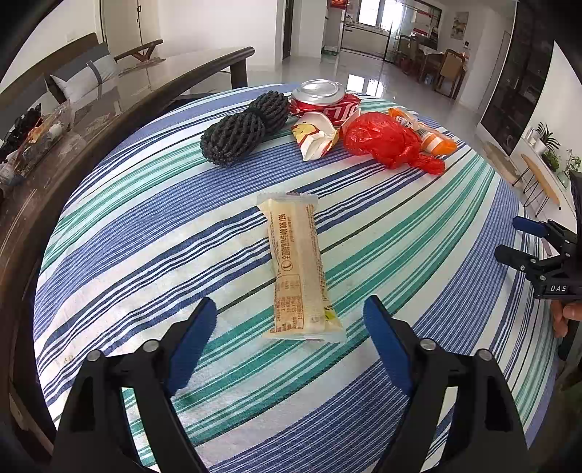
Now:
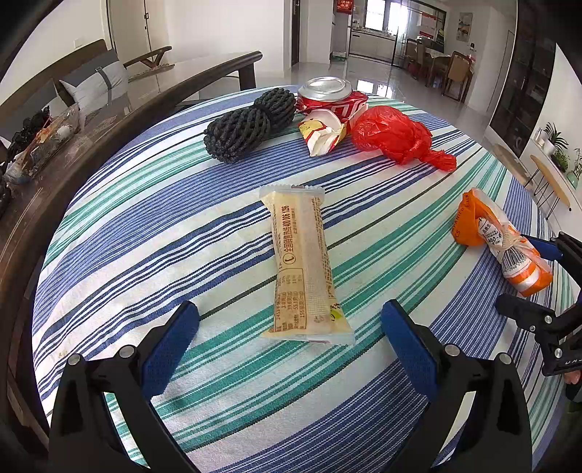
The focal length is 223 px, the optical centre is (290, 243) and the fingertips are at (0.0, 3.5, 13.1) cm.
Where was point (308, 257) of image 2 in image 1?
[304, 263]
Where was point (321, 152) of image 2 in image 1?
[314, 157]
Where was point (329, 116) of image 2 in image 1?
[321, 120]
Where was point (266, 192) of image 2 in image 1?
[262, 199]
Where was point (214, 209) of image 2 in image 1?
[212, 214]
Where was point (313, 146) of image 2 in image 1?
[306, 151]
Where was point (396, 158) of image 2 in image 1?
[386, 162]
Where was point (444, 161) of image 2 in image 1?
[433, 165]
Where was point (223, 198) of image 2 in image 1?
[220, 203]
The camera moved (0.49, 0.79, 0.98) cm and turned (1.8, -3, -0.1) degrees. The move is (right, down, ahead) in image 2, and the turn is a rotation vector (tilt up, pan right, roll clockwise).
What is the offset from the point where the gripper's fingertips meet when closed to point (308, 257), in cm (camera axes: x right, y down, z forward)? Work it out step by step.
Same point in image 1: (304, 263)
Lens distortion: small
Without the rotation = (304, 263) rotated by (-1.8, 3, 0.1) degrees = (316, 270)
Parallax in y = 270 - 257 = 13 px
Pixels from centre = 270 - 243 = 27 px
Depth = (focal length * move down - pixels from centre * move ahead) / parallax = (223 * 0.79 - 27 * 0.98) / 13 = (176.17 - 26.46) / 13 = 149.71 / 13 = 11.5 cm
Right of the camera = (x - centre x) * depth / focal length = (308 - 290) * 11.5 / 223 = 0.9 cm
Down from the camera = (y - centre y) * depth / focal length = (257 - 243) * 11.5 / 223 = 0.7 cm
Offset = (right, down, depth) - fingertips = (0.9, 0.7, 11.5) - (0.0, 3.5, 13.1) = (0.9, -2.8, -1.6) cm
If I closed now, would that point be between the fingertips? no
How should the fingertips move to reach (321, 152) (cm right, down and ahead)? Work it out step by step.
Same point in image 1: (314, 157)
Lens distortion: too large to triangulate
Estimated depth ≈ 19.0 cm
Right of the camera ≈ 2.8 cm
Down from the camera ≈ -8.3 cm
Offset = (right, down, depth) - fingertips = (2.8, -8.3, 19.0) - (0.0, 3.5, 13.1) = (2.8, -11.8, 5.9) cm
If I closed now, would that point be between the fingertips? no
